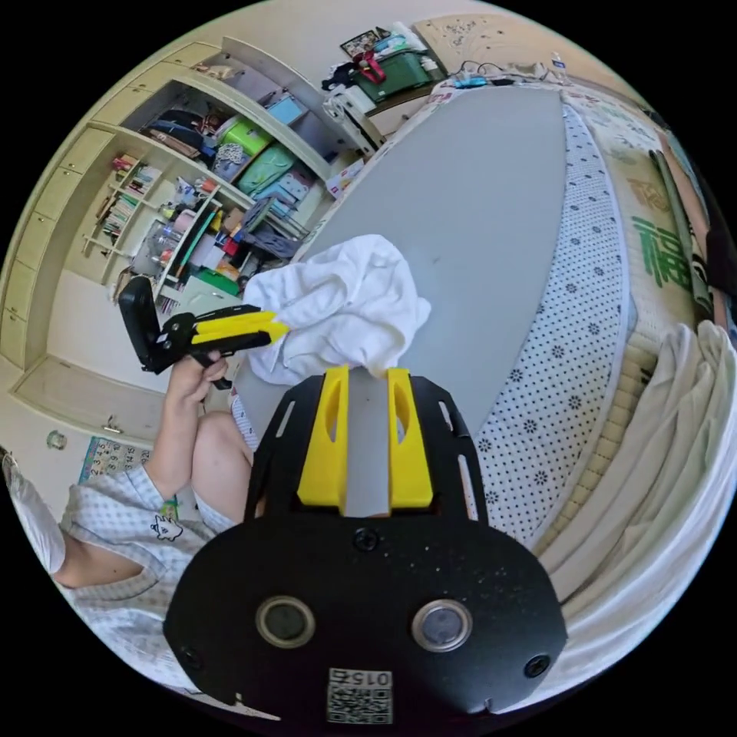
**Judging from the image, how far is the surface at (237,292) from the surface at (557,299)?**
3.44 metres.

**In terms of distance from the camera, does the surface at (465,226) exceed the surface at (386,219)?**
No.

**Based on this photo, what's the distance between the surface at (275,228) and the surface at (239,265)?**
0.99 metres.

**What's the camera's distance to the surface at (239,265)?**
2.66 metres.

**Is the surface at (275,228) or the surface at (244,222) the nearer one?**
The surface at (244,222).

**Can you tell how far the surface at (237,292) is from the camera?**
2.66 metres.

